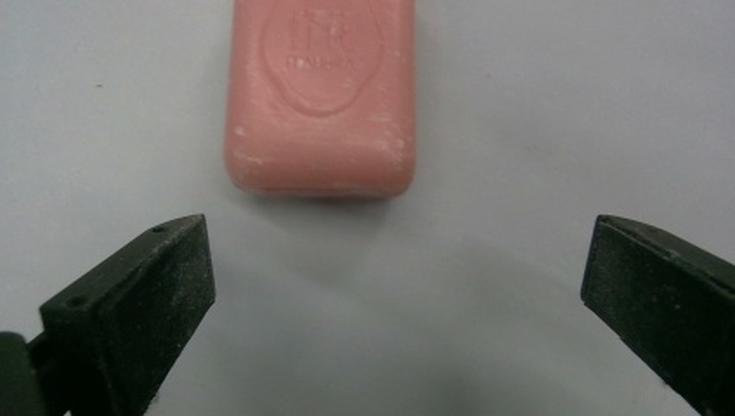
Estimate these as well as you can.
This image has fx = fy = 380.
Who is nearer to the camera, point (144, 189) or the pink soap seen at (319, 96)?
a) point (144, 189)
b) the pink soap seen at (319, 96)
b

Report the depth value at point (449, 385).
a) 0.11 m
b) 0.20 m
a

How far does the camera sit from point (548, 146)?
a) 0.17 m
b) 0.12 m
b

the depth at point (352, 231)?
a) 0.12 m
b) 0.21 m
a

